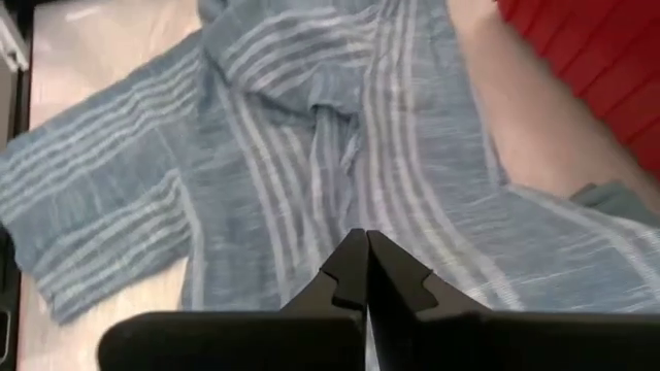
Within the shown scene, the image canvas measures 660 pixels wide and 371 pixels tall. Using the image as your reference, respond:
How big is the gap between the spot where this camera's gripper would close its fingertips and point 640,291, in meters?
0.166

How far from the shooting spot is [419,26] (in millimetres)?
415

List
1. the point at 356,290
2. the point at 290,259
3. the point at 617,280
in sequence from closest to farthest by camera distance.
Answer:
the point at 356,290 < the point at 617,280 < the point at 290,259

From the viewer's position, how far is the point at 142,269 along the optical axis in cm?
29.6

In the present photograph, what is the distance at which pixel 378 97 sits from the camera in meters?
0.346

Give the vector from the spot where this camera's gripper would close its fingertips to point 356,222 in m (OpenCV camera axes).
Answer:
(0.011, 0.012, 0.177)

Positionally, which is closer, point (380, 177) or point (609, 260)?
point (609, 260)

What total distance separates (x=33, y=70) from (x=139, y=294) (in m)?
0.312

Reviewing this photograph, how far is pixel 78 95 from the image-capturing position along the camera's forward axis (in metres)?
0.376

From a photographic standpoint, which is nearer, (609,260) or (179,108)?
(609,260)

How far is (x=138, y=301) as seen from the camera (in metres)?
0.287

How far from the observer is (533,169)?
12.99 inches

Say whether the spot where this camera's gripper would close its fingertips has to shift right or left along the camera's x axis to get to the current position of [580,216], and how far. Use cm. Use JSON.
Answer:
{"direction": "right", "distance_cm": 14.6}

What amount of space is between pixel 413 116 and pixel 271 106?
148 mm

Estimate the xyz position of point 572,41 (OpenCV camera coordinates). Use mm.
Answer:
(243, -146, 334)

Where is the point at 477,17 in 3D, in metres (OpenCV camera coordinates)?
(0.186, -0.216, 0.422)

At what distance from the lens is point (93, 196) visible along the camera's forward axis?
0.323 meters

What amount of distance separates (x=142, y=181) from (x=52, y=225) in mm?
89

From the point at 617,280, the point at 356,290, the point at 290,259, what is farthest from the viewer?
the point at 290,259

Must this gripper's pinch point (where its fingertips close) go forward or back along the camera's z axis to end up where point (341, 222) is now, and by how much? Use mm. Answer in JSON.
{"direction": "forward", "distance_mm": 174}

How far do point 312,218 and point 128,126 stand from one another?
0.233 meters

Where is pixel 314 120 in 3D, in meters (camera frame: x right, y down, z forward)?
(-0.018, -0.067, 0.337)

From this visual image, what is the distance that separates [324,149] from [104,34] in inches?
13.28

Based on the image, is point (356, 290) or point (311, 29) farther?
point (311, 29)

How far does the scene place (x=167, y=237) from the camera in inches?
12.09

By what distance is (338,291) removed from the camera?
0.214 ft

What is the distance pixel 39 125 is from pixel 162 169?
159 mm
